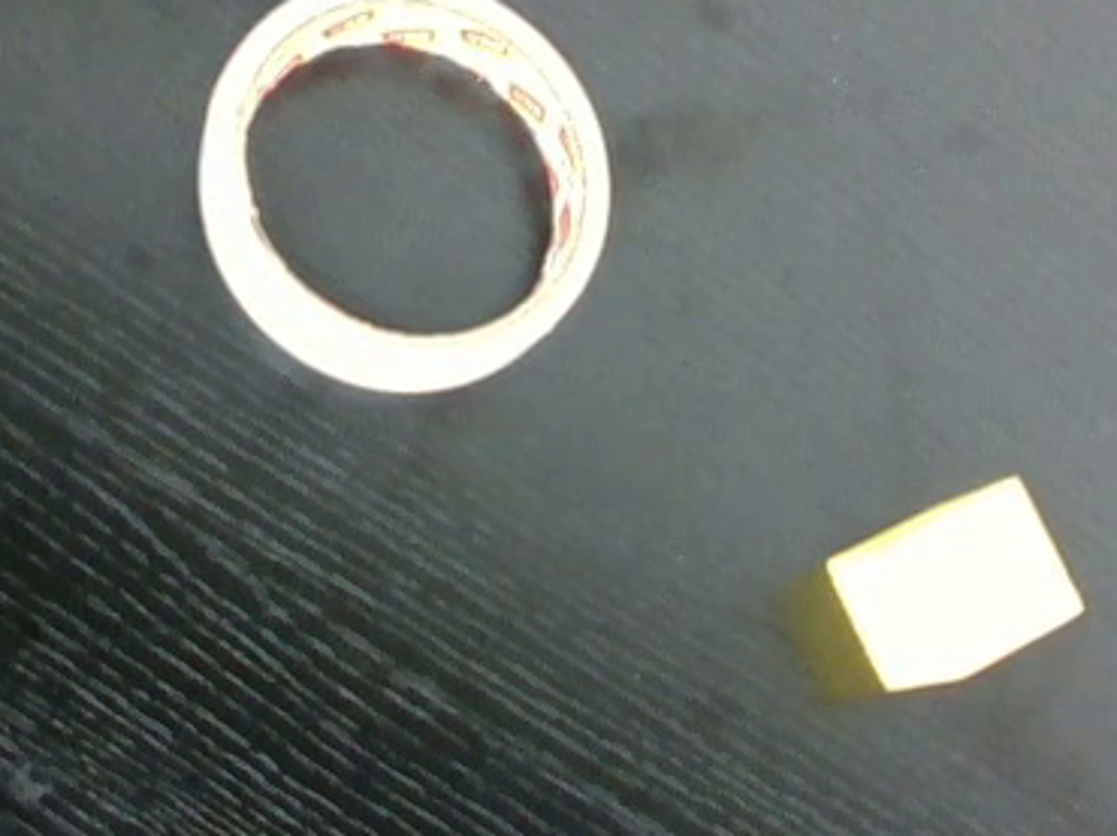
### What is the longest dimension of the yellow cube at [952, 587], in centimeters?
Somewhere around 6.6 cm.

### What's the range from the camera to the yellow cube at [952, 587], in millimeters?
That's 420 mm.

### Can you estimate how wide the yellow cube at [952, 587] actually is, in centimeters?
I'd put it at 3.9 cm.

